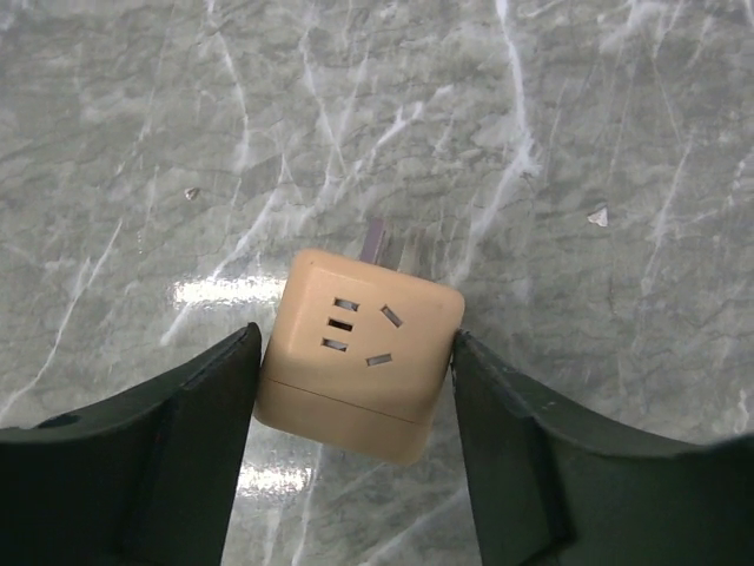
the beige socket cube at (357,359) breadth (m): 0.055
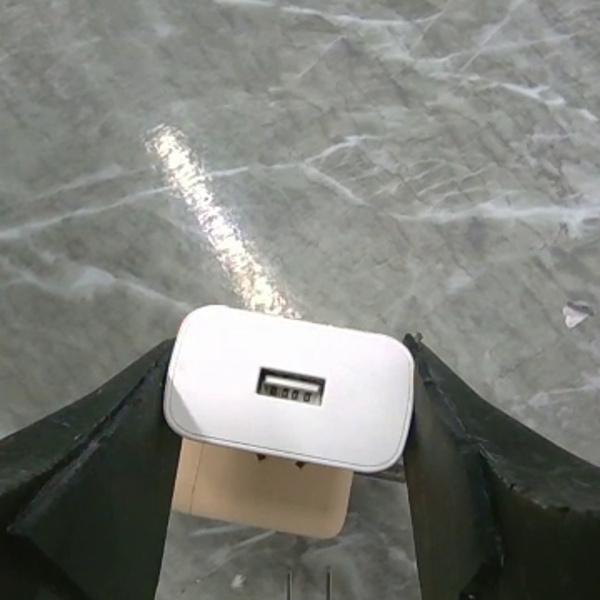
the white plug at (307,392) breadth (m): 0.025
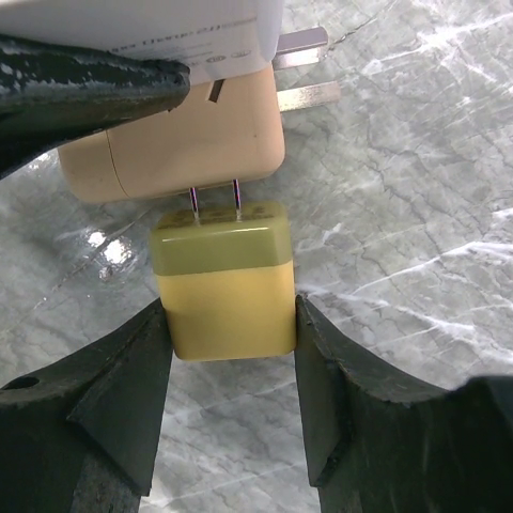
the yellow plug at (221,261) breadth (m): 0.042
